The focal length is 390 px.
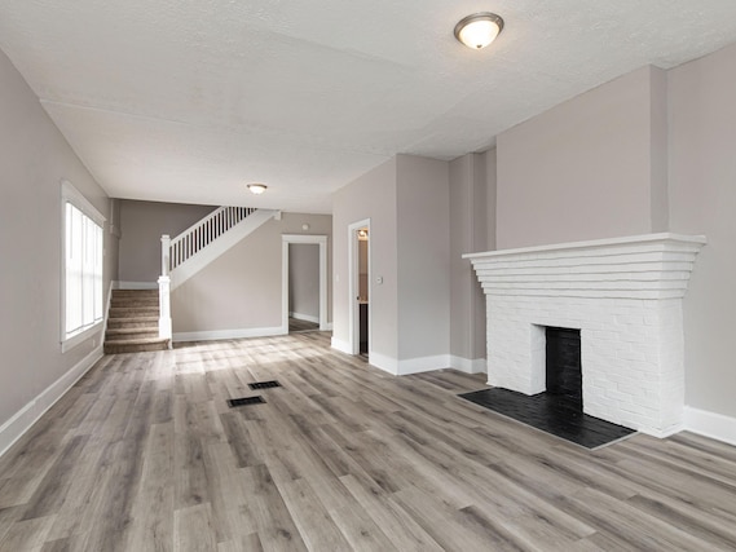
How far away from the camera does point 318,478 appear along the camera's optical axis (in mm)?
2284

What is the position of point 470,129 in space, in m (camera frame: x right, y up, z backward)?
(1.07, 1.53, -4.08)

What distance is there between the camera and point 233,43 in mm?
2584

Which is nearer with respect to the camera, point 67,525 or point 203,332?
point 67,525

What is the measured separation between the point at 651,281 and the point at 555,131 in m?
1.61

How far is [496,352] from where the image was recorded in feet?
13.7

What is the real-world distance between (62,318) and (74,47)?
8.95 feet

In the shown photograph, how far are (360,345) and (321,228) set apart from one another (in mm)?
3395

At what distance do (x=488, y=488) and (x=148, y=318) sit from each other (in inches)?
273

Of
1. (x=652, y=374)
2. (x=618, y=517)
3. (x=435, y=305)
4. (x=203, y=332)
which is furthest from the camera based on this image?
(x=203, y=332)

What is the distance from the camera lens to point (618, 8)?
2.25 m

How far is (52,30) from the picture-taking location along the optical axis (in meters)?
2.46

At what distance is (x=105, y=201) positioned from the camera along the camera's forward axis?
6.78 meters

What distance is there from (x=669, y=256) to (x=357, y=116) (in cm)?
281

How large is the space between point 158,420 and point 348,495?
2062mm

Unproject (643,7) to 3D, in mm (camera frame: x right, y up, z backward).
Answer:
(1598, 1558, -2243)

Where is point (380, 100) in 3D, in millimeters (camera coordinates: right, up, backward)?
(115, 1537, -3414)

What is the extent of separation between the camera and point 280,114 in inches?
145

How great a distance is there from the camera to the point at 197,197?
7054 millimetres

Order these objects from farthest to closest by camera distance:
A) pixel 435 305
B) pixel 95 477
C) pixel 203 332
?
pixel 203 332
pixel 435 305
pixel 95 477

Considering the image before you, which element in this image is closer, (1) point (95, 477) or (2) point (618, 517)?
(2) point (618, 517)

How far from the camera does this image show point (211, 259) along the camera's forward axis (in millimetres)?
8040

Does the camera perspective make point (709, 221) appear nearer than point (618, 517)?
No
